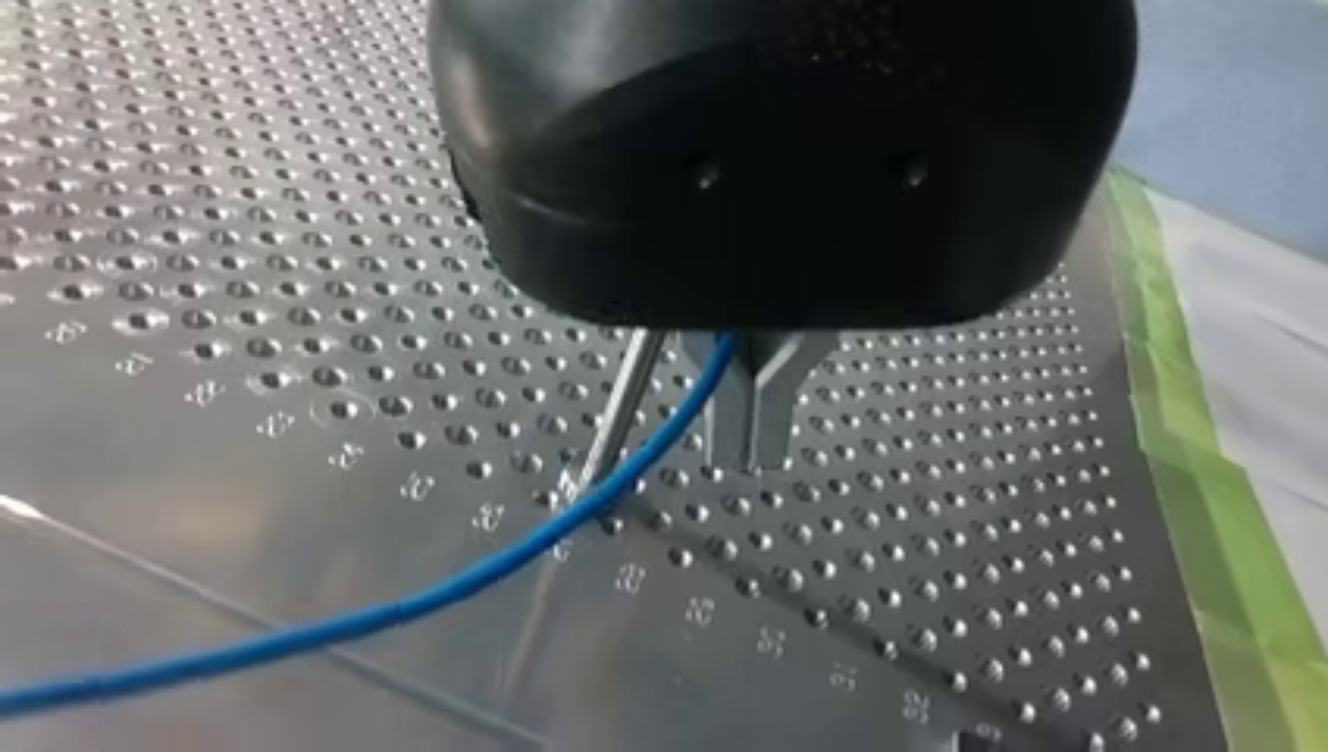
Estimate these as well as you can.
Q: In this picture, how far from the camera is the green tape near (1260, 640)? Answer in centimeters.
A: 31.5cm.
